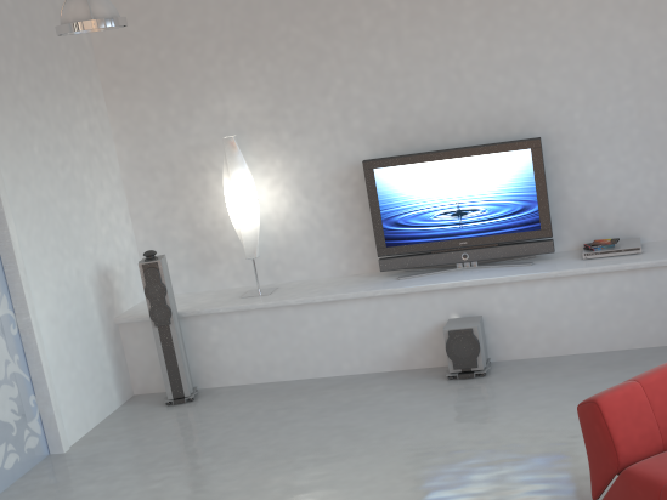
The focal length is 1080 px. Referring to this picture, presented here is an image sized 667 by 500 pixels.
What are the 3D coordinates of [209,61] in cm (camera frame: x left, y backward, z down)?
(95, -861, -147)

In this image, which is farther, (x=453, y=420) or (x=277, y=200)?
(x=277, y=200)

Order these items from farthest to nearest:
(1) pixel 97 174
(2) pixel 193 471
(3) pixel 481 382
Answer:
1. (1) pixel 97 174
2. (3) pixel 481 382
3. (2) pixel 193 471

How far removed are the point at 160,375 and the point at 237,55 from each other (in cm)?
258

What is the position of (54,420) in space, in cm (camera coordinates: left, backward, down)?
(191, -757, 118)

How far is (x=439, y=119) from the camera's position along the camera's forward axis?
27.0ft

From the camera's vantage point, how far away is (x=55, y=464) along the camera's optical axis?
742 cm

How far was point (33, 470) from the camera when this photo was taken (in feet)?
24.2

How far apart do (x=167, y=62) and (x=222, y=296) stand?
6.19 ft

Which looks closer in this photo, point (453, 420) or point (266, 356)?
point (453, 420)

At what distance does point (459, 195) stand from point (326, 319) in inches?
54.2

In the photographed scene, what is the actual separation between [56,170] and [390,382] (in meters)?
2.86

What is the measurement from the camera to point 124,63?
8785mm

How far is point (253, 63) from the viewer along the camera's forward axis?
336 inches

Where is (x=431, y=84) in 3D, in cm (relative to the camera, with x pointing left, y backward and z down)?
(-75, -821, -126)

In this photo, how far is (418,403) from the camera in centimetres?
731

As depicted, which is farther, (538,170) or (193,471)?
(538,170)

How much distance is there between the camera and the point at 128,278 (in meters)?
8.88

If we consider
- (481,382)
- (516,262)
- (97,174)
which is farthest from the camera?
(97,174)

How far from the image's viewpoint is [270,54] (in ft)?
27.8

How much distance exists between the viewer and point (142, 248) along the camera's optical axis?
9094 mm

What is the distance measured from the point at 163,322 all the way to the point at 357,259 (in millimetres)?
1609

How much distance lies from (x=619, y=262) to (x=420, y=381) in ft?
5.46
